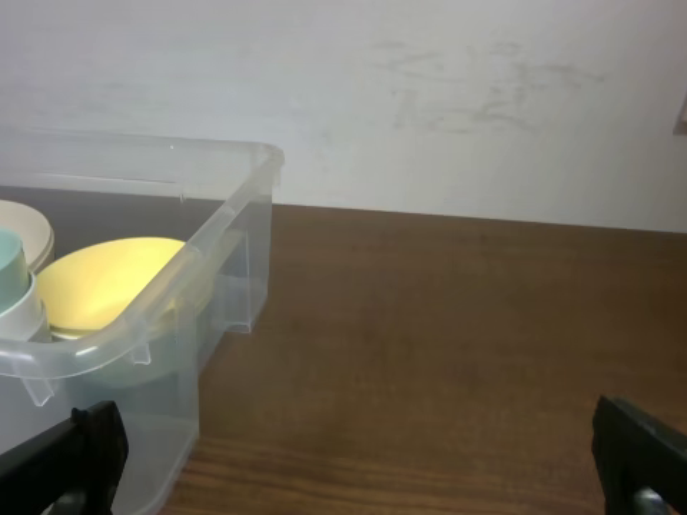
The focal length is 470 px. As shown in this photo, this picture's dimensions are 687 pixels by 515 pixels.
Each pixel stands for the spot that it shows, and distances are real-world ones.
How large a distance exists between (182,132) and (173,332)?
434 millimetres

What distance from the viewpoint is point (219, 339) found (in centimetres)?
35.7

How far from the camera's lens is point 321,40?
528mm

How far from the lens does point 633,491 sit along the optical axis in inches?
3.06

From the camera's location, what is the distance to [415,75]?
53.3cm

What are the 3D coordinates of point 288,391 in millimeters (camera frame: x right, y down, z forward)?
(-39, 96, 333)

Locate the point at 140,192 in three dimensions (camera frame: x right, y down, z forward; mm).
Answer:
(-185, -59, 424)

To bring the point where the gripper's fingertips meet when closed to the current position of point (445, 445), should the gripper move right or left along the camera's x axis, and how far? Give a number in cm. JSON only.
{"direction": "right", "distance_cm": 6.5}

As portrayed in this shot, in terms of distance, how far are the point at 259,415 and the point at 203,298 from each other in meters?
0.091

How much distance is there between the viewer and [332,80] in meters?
0.547

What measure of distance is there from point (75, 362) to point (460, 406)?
248 mm

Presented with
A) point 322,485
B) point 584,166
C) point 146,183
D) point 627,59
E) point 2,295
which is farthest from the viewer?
point 584,166

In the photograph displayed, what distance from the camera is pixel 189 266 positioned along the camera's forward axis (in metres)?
0.222

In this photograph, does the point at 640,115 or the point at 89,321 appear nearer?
the point at 89,321

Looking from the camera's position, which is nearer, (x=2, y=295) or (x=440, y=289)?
(x=2, y=295)

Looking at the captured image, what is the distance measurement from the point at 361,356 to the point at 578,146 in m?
0.384

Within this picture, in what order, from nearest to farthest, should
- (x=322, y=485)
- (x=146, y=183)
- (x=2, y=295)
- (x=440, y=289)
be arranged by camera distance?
(x=2, y=295) → (x=322, y=485) → (x=146, y=183) → (x=440, y=289)

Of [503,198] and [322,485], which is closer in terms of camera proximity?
[322,485]

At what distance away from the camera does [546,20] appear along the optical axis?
0.489 m

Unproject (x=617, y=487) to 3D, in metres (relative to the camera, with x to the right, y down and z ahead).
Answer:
(0.049, 0.041, 0.081)

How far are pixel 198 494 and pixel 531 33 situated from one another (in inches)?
20.80

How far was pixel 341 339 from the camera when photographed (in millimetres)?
383

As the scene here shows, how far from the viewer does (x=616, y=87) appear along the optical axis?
512mm

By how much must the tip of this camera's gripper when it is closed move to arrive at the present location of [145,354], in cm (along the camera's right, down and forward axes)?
(-8.6, 0.7, 10.5)

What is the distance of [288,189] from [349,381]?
339mm

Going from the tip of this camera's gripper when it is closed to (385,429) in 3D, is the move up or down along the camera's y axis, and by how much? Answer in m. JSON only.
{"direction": "down", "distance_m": 0.079}

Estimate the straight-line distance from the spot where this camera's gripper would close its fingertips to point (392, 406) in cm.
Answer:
24.1
